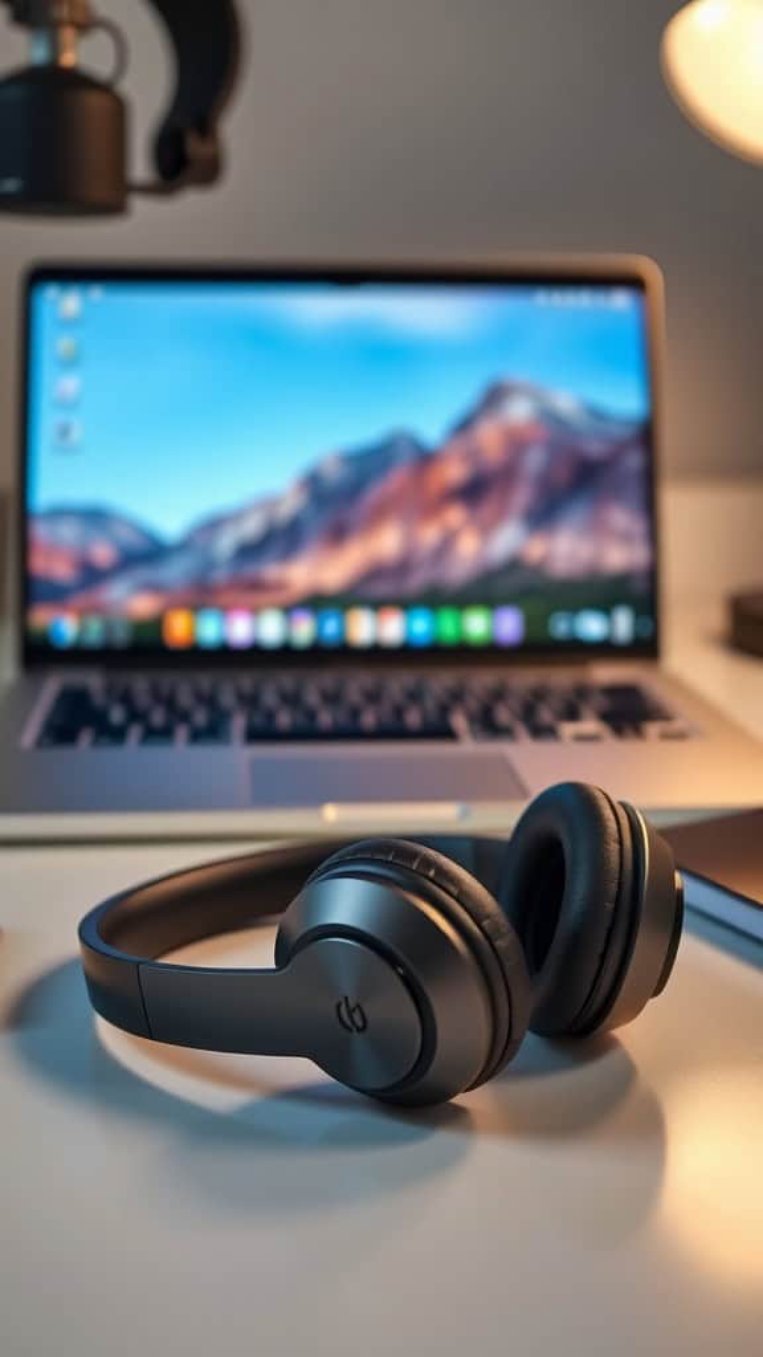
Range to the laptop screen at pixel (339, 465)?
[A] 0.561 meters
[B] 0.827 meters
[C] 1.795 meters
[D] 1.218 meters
[D] 1.218 meters
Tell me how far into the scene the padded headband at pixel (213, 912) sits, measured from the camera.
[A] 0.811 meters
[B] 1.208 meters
[A] 0.811 meters
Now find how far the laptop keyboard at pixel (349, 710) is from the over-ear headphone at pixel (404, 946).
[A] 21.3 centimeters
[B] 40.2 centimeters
[B] 40.2 centimeters
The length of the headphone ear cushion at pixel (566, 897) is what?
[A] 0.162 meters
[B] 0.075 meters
[B] 0.075 meters
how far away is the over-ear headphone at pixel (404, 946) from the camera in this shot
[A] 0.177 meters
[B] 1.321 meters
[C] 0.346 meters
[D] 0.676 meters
[D] 0.676 meters
